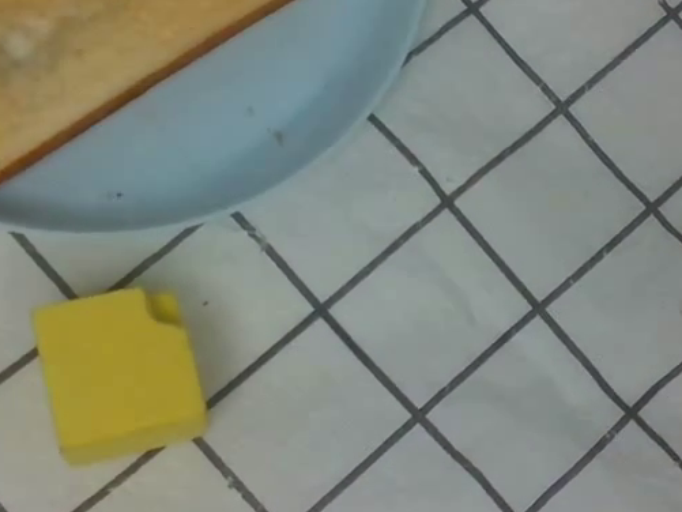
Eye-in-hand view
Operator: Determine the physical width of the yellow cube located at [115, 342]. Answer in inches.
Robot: ~1.4 inches
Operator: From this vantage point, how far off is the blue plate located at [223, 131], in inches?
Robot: ~13.6 inches
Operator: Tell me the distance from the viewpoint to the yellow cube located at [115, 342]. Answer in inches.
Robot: ~11.6 inches
